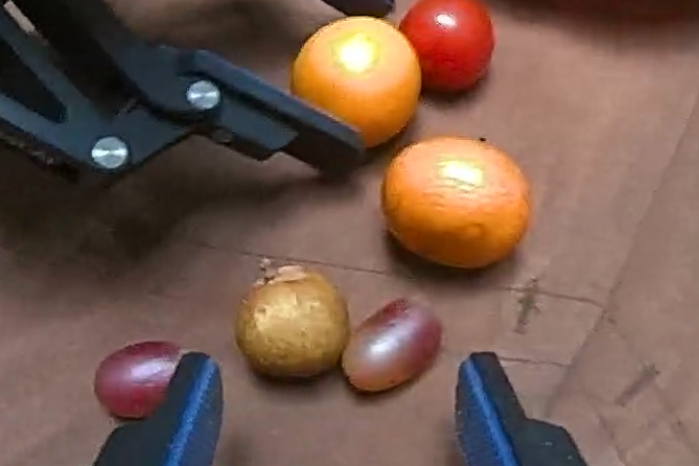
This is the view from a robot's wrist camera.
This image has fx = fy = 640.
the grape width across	2 cm
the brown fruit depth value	14 cm
